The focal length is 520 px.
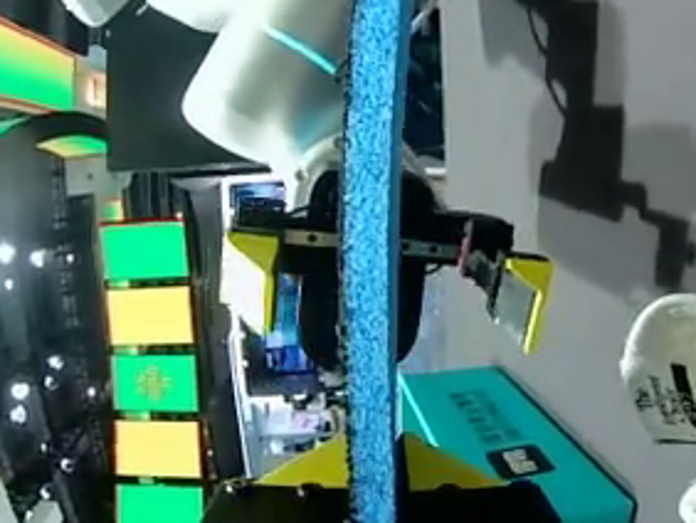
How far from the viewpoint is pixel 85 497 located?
250.15 inches

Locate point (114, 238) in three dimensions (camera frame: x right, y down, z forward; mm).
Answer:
(-3193, -295, 6652)

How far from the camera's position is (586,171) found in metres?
0.445

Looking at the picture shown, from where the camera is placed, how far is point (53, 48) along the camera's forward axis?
17.672 ft

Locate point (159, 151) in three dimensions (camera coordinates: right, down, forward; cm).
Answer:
(-81.9, -46.3, 211.9)

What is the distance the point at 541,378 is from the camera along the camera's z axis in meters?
0.568

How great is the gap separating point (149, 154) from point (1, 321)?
4741 millimetres

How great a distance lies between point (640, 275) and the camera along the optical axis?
36.9 cm

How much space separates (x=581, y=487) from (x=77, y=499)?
7.786 metres

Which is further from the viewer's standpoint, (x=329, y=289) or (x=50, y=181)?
(x=50, y=181)

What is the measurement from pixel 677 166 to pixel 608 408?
0.758ft

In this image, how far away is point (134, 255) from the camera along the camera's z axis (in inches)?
264.28

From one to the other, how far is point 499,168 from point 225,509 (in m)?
0.640

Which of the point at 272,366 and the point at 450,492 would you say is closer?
the point at 450,492

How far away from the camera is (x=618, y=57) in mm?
367

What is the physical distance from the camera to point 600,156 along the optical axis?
1.367 ft

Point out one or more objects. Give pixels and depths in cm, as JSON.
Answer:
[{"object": "insole", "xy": [368, 99], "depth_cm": 6.7}]

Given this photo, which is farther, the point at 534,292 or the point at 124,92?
the point at 124,92
